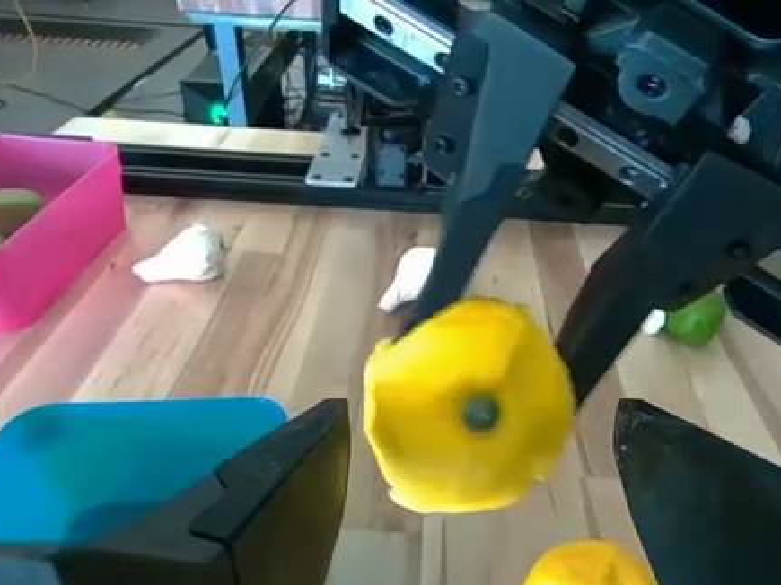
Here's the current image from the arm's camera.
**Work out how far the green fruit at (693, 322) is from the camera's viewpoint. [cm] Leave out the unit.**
41.7

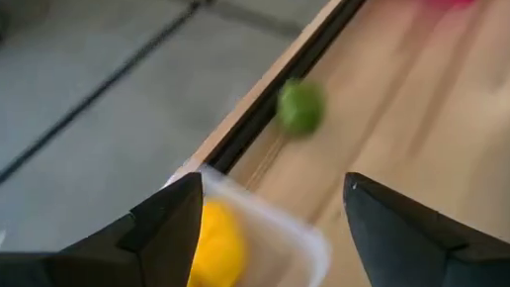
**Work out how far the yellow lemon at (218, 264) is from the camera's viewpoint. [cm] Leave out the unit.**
22.2

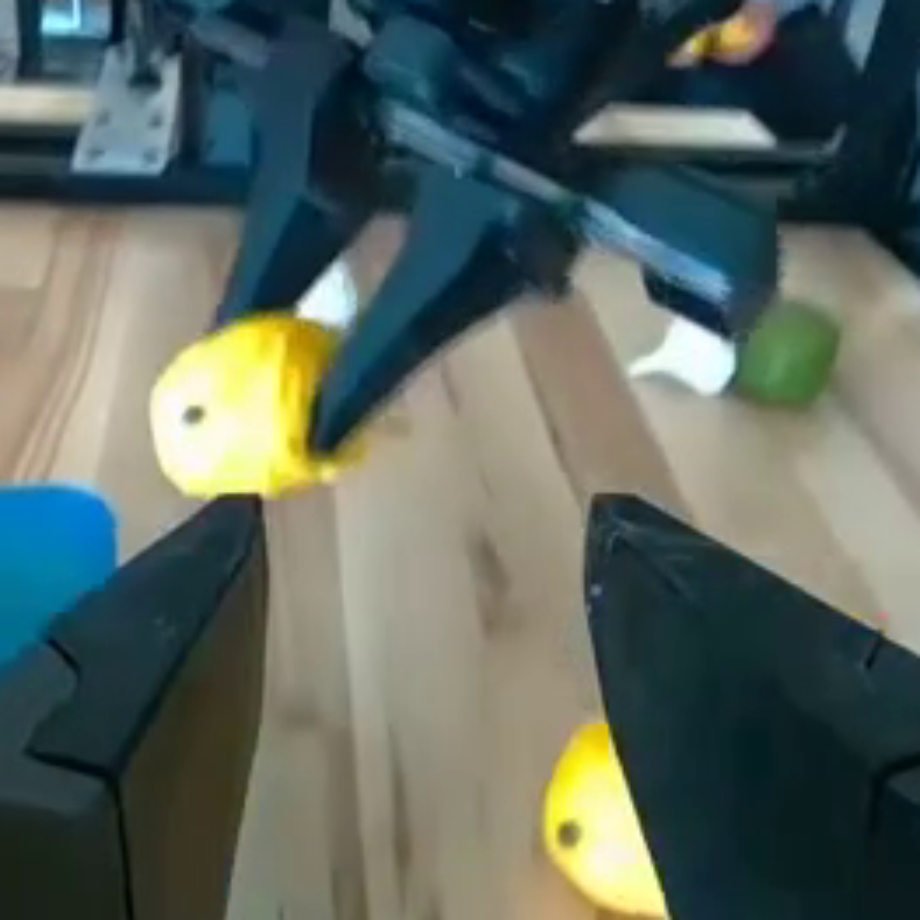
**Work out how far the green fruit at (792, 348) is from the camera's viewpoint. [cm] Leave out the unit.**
46.4

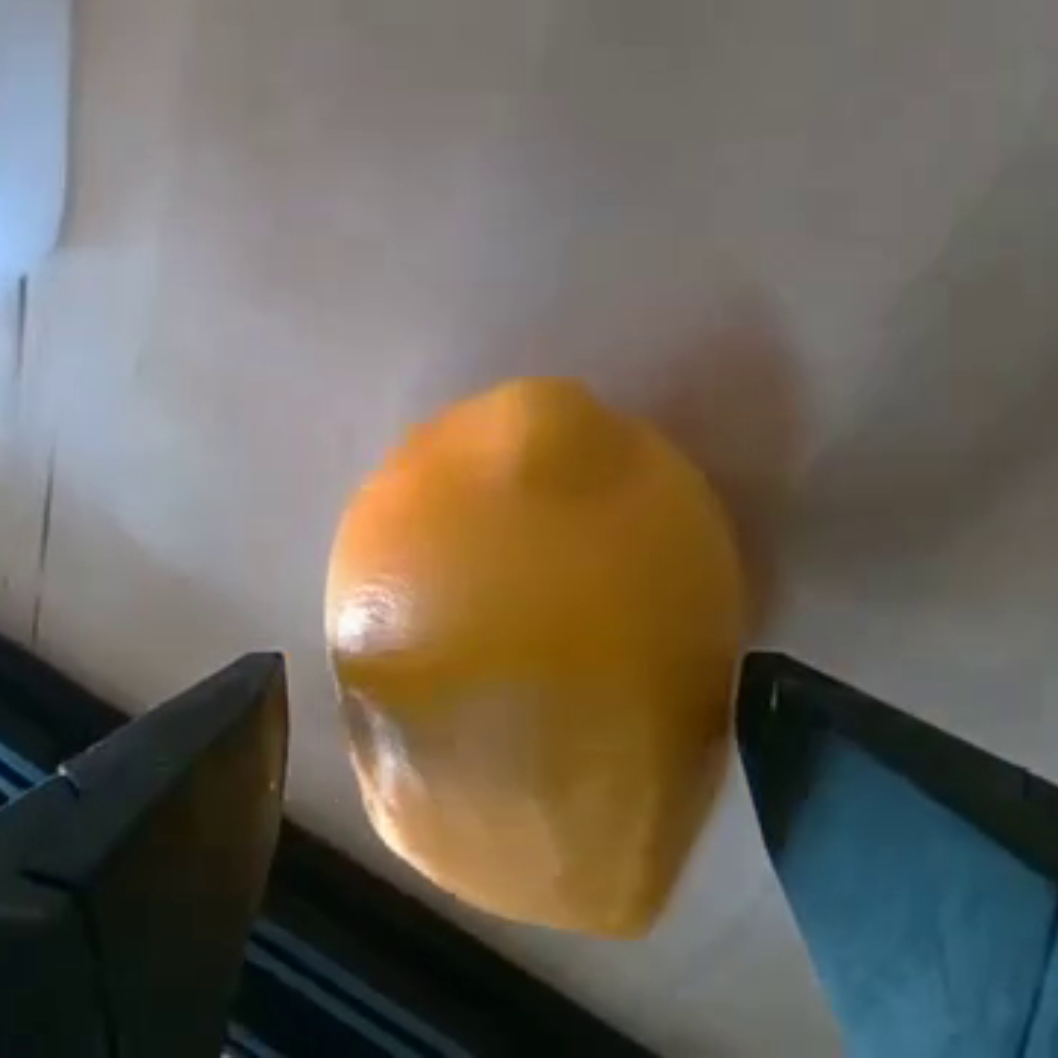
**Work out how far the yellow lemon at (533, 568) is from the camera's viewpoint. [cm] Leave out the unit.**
9.4

